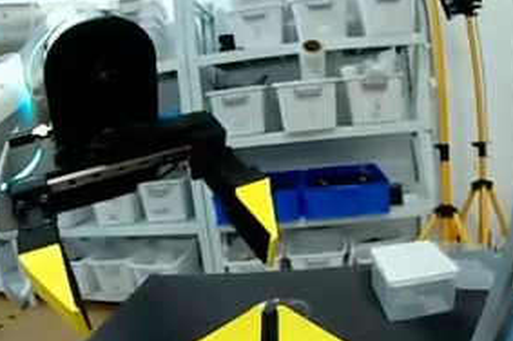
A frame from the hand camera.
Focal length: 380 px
[request] Before the grasp: does the white box at pixel (307, 98) fit within a 0.4 feet grip aperture? (yes/no)
[reply] No.
[request] Say the depth of the white box at pixel (307, 98). Reply in plain English.
[reply] Its depth is about 5.5 feet.
